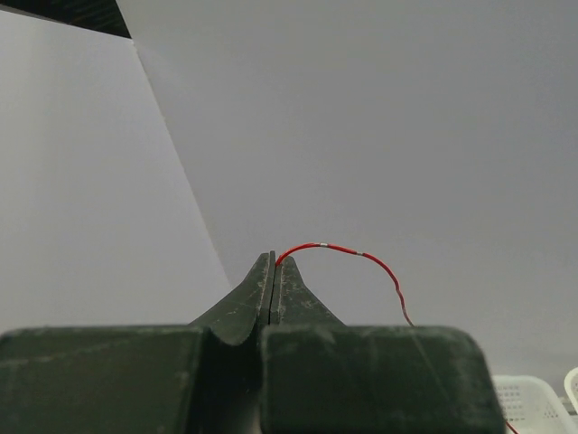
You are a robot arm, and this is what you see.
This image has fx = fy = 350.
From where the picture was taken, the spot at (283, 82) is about 0.577m away.
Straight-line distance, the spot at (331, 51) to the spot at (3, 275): 0.541m.
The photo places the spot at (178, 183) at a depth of 0.669m.
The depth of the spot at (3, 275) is 0.418m.
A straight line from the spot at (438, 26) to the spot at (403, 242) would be 0.363m long.
